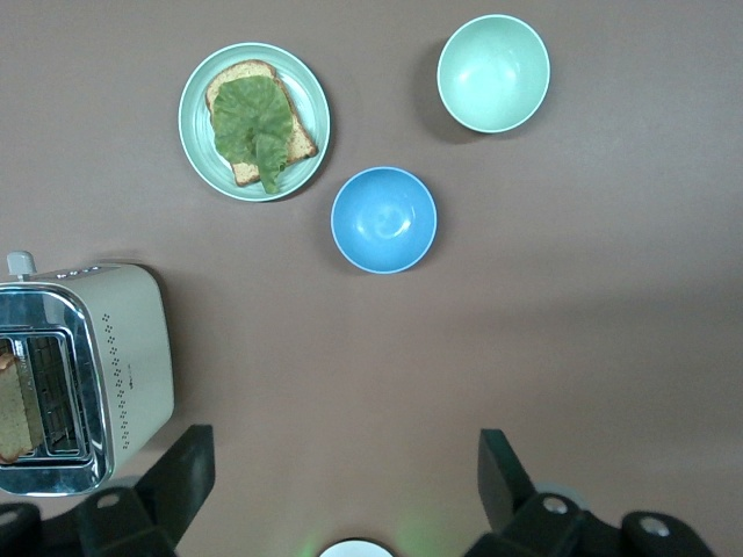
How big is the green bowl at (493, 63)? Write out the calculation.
Physical span: about 13.6 cm
Edges: (453, 33), (533, 113)
Span in the image = sqrt((533 - 453)^2 + (113 - 33)^2) = 113 px
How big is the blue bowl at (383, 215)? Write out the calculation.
Physical span: about 13.6 cm
Edges: (383, 167), (383, 273)
Span in the image = 273 - 167 = 106 px
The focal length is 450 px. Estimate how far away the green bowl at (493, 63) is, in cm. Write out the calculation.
Depth = focal length * physical span / span in the image = 450 * 13.6 / 113 = 54.2 cm
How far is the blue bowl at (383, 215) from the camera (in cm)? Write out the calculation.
Depth = focal length * physical span / span in the image = 450 * 13.6 / 106 = 57.7 cm
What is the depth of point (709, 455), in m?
0.674
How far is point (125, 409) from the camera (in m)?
0.534
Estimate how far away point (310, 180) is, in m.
0.621
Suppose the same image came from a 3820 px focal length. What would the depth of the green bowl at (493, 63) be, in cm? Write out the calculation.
Depth = focal length * physical span / span in the image = 3820 * 13.6 / 113 = 459.8 cm
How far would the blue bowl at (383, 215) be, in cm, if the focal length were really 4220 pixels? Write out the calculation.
Depth = focal length * physical span / span in the image = 4220 * 13.6 / 106 = 541.4 cm
